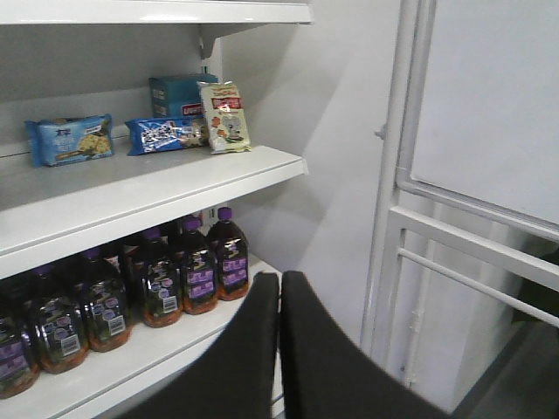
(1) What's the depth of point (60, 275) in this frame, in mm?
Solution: 744 mm
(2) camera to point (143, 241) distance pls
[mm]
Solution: 848 mm
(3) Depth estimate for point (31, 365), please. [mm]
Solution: 705 mm
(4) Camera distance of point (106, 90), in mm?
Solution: 938 mm
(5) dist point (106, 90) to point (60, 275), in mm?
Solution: 411 mm
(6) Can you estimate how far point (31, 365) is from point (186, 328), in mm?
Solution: 267 mm
